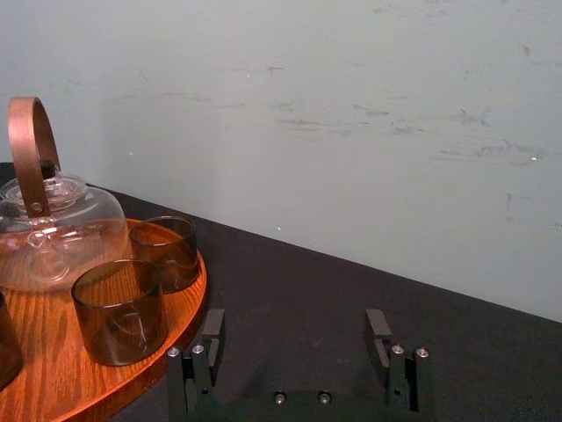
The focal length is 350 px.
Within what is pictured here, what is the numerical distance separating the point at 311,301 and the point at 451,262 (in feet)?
0.538

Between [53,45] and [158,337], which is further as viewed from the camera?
[53,45]

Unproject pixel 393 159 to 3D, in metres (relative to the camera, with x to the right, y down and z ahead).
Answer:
(0.121, -0.062, 0.377)

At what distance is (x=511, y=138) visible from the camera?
319 millimetres

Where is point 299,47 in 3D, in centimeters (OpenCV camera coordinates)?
(1.8, -19.1, 38.8)

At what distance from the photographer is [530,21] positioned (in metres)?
0.286

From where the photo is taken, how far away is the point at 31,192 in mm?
305

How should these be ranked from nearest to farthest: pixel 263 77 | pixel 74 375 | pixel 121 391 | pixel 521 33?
pixel 121 391
pixel 74 375
pixel 521 33
pixel 263 77

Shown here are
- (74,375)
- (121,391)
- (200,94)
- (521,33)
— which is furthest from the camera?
(200,94)

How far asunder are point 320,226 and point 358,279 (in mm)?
88

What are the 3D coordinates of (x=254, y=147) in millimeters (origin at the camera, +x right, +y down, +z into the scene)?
(-38, -92, 462)

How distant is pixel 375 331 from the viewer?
0.537 ft

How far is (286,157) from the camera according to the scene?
44.2 centimetres

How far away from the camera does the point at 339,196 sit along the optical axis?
16.67 inches

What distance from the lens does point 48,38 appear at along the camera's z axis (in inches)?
23.58

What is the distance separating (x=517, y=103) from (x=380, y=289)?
0.726 ft

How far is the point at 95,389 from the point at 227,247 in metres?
0.233

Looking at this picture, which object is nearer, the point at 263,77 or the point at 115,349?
the point at 115,349

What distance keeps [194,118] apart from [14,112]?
0.748ft

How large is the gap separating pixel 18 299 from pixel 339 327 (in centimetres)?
31.6

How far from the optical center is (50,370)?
10.35 inches

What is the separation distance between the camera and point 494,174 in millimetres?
334

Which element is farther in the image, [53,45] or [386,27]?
[53,45]
